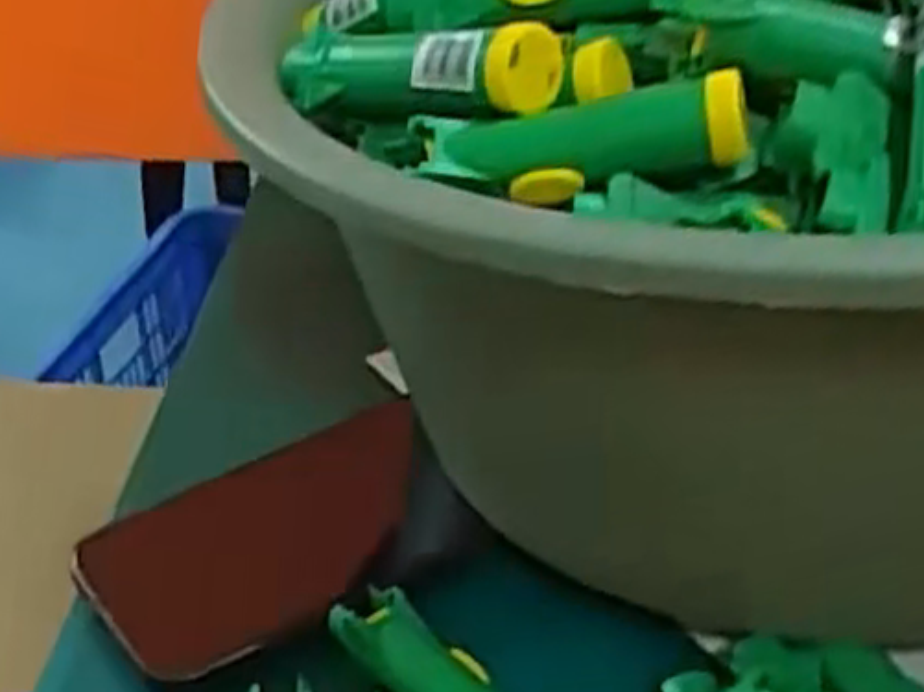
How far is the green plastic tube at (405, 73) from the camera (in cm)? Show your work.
Opposite edges: (279, 68), (566, 68)
Physical size ≈ 6.9 cm
Size in the image = 566 - 279 = 287 px
Focal length ≈ 1380 px
Depth = focal length * physical size / size in the image = 1380 * 6.9 / 287 = 33.2 cm
